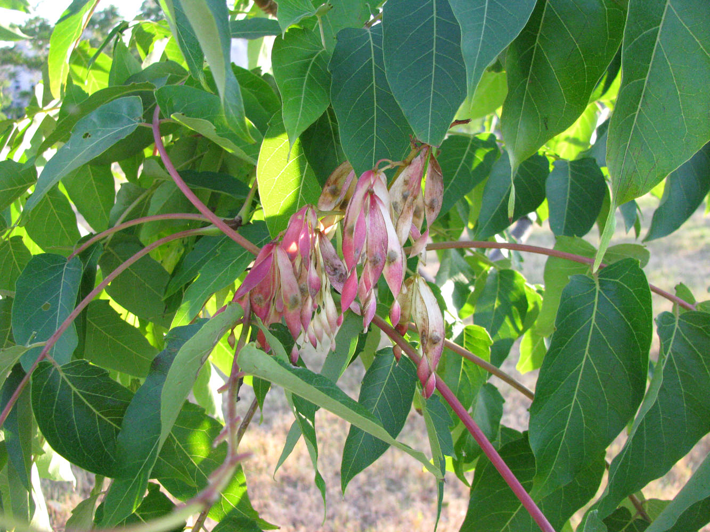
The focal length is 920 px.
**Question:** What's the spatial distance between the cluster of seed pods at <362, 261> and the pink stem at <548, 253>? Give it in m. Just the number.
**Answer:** 0.124

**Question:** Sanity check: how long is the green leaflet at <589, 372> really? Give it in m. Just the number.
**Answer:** 0.122

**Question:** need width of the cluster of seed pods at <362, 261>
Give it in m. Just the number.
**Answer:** 0.103

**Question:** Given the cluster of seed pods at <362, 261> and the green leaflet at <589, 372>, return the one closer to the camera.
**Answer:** cluster of seed pods

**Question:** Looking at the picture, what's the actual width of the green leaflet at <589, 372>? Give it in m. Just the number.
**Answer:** 0.052

